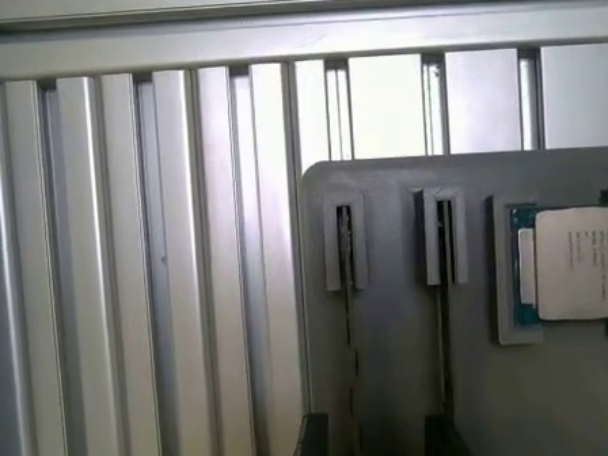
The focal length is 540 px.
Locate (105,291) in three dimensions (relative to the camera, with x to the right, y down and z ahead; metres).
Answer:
(-0.081, 0.026, 0.220)

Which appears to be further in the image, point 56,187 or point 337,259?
point 56,187

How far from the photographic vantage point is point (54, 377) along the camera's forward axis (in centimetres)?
22.0

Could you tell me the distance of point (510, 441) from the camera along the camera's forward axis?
205 millimetres

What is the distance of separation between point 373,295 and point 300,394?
0.050 meters

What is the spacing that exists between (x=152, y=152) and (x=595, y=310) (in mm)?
184

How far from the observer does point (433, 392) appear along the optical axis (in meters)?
0.207

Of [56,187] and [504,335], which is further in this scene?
[56,187]

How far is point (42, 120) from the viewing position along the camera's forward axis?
227 millimetres

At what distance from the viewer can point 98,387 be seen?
218 mm

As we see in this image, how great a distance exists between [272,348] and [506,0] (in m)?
0.171

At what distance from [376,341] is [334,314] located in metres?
0.020

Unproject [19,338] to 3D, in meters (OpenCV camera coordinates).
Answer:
(-0.116, 0.046, 0.222)

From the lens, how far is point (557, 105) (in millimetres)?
215

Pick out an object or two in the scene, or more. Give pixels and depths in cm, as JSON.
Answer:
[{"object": "processor chip", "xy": [580, 265], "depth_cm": 19.4}, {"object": "grey holder", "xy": [581, 401], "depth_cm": 20.4}]

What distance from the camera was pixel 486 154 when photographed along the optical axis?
0.689ft

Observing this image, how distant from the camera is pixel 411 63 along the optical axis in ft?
0.718
